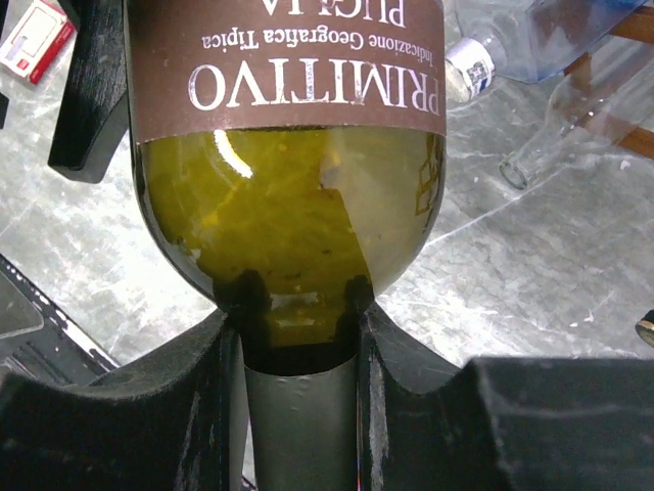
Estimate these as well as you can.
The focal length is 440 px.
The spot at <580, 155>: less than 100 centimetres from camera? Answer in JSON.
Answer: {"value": true}
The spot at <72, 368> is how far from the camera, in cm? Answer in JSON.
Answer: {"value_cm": 40.6}
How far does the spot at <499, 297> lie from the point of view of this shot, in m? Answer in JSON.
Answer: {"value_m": 0.409}
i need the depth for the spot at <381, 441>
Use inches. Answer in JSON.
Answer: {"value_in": 3.0}
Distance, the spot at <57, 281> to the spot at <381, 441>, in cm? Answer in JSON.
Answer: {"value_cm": 42.6}
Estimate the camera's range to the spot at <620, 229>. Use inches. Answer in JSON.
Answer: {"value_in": 16.2}
